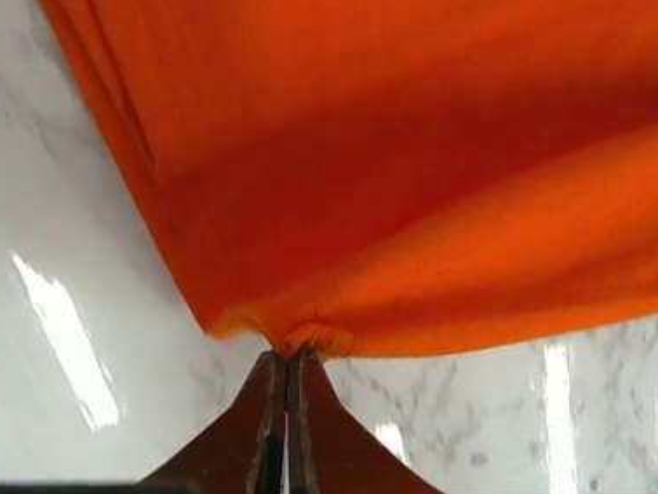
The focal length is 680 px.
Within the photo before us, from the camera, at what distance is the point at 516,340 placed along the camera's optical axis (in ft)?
0.874

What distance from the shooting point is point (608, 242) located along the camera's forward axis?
26.5 centimetres

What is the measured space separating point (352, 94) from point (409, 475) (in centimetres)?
16.5

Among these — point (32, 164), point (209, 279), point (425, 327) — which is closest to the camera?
point (32, 164)

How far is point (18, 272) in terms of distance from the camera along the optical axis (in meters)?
0.209

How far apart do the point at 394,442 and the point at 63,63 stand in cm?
19.8

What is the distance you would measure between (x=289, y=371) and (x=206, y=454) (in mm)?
44

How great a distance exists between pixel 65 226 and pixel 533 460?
24.4cm

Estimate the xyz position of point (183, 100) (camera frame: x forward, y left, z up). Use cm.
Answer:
(20.8, 4.4, 4.5)

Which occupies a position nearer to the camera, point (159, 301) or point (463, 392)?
point (159, 301)

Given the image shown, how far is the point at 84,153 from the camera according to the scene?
206 mm

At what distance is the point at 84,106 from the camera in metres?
0.202

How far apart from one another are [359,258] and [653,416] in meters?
0.219

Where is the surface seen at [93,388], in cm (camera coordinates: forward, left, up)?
(23.0, 8.2, -4.9)

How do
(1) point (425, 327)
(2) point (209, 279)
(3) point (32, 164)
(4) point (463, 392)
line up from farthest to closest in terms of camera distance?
(4) point (463, 392), (1) point (425, 327), (2) point (209, 279), (3) point (32, 164)

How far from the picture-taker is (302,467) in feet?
0.280

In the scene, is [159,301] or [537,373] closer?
[159,301]

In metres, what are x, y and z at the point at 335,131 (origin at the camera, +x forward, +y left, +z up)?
(0.230, -0.002, 0.038)

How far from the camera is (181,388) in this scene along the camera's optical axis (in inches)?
9.62

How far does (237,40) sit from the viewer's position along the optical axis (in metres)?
0.209

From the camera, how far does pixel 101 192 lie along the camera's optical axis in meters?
0.212

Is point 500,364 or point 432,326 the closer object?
point 432,326

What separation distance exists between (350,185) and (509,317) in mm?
78
